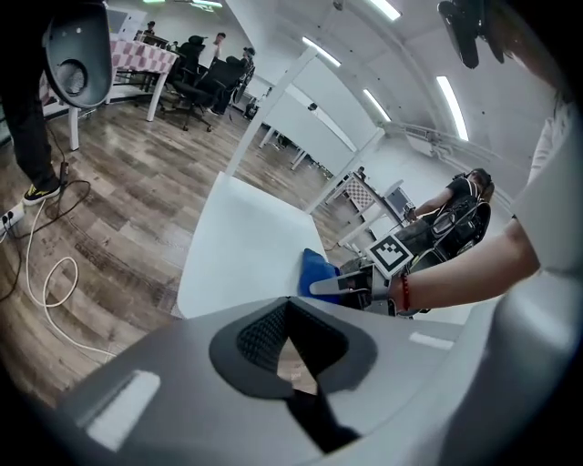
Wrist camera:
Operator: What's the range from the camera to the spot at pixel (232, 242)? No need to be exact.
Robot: 0.27 m
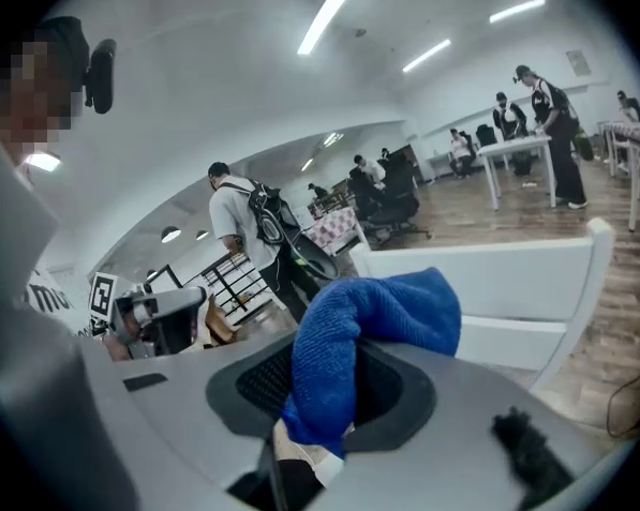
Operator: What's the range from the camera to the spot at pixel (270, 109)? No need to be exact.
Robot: 2.14 m
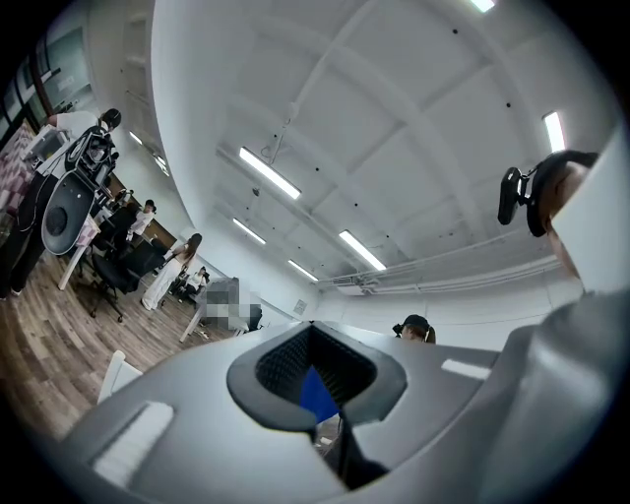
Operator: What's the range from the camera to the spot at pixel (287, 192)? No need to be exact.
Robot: 2.25 m
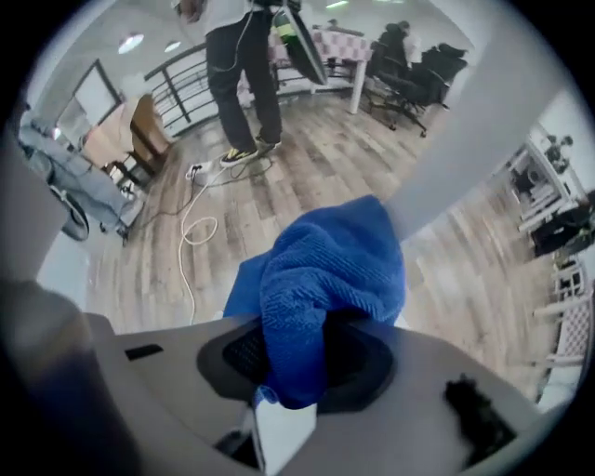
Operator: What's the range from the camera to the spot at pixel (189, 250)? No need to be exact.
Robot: 0.64 m
